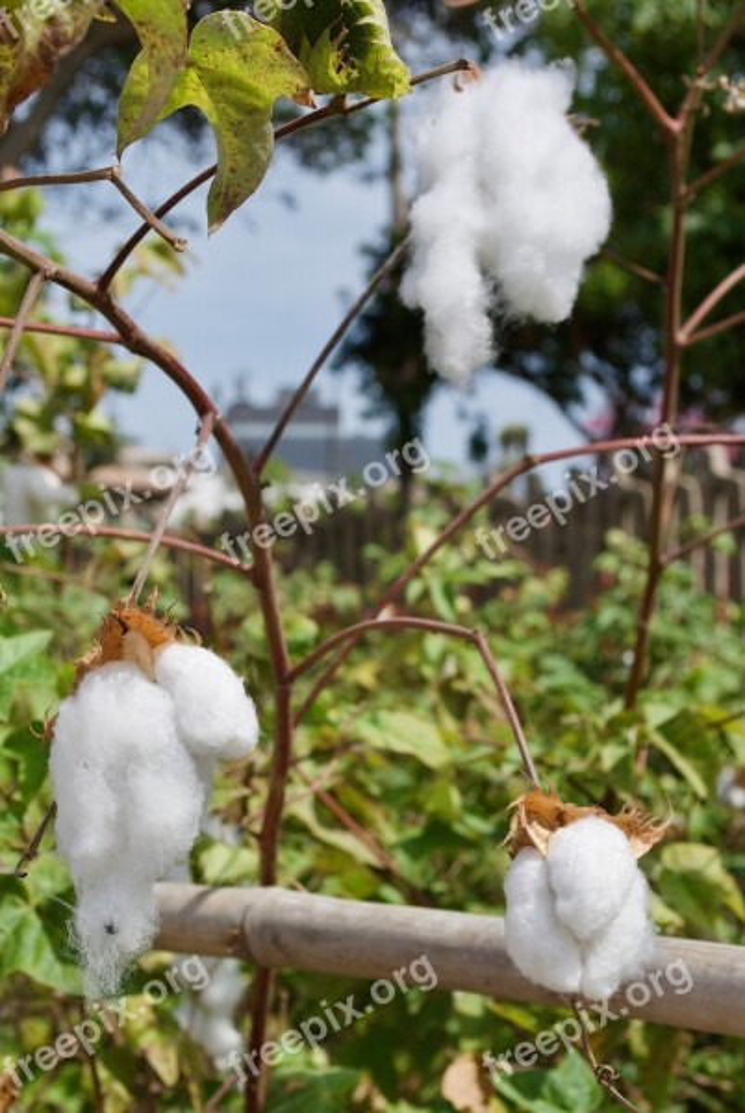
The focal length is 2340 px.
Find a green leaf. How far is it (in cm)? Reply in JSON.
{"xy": [227, 101], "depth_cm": 68.3}
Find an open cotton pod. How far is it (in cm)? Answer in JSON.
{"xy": [136, 778], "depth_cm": 65.5}
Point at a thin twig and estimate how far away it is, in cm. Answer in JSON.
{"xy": [280, 132], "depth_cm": 72.8}
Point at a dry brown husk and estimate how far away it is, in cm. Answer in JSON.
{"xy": [562, 815], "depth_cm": 71.0}
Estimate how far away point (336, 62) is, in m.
0.702
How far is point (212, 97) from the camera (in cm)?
68.4
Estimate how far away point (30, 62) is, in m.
0.629
